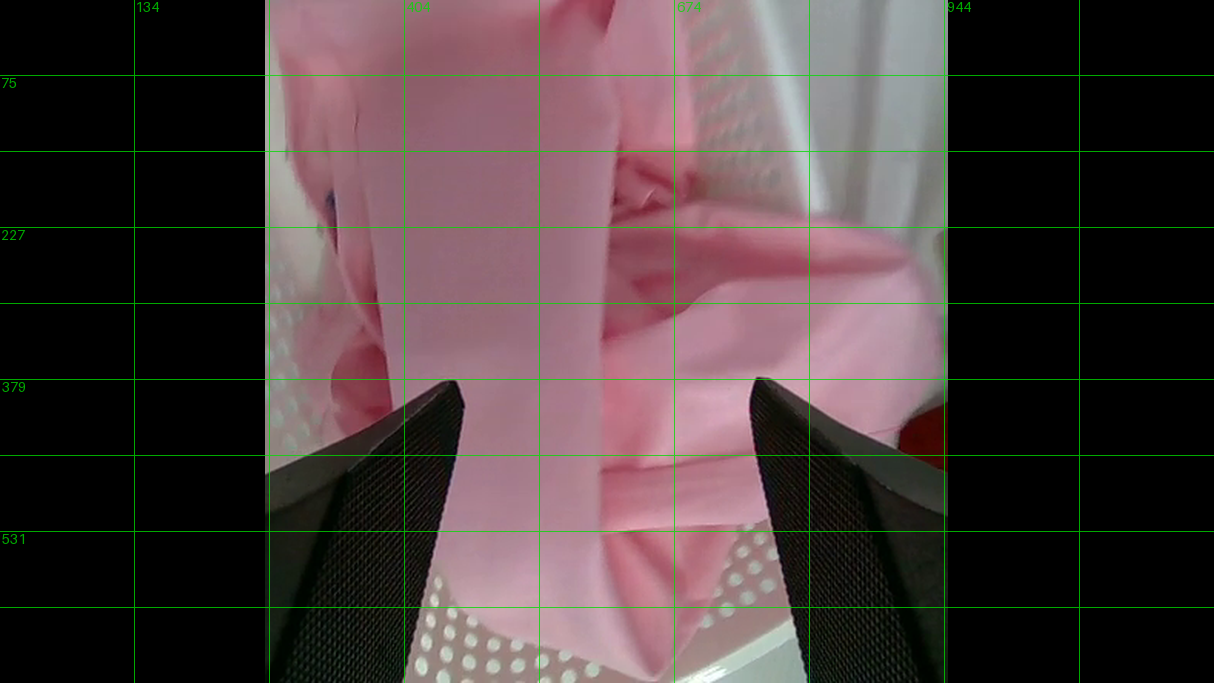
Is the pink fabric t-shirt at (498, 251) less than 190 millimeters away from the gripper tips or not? yes
